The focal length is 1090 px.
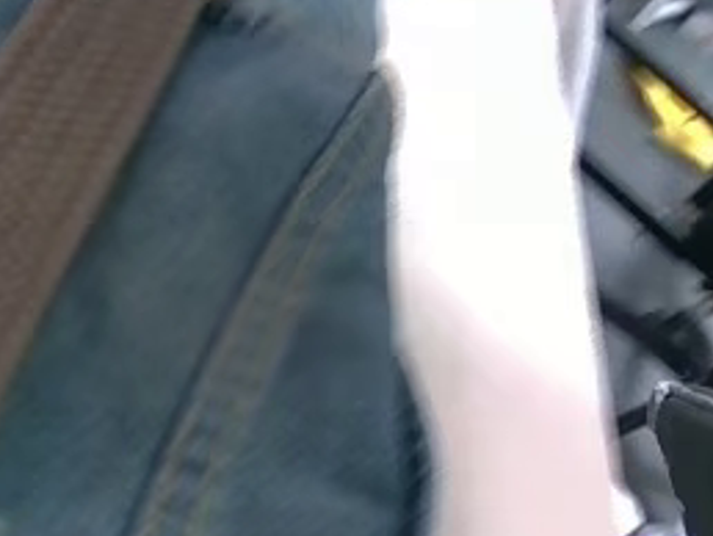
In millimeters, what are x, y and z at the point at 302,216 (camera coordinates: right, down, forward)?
(-13, -11, 246)

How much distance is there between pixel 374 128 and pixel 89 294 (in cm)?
10.4

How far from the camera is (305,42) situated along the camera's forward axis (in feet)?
0.933

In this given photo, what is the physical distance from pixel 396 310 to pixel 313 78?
62 mm

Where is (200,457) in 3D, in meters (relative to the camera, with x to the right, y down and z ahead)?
(-0.028, 0.034, 0.193)

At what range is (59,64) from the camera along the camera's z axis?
220 millimetres

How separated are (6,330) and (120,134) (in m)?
0.060

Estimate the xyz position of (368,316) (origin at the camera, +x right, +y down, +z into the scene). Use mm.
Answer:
(2, 11, 247)

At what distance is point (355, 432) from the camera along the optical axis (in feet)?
0.726

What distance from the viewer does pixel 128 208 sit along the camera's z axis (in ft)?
0.706

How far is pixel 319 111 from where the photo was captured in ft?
0.878

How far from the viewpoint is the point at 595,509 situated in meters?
0.256

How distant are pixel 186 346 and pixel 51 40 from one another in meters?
0.070

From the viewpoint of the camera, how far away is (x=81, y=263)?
0.198m

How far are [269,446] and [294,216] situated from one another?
0.193 feet

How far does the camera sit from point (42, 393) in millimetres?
174

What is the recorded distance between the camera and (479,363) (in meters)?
0.271
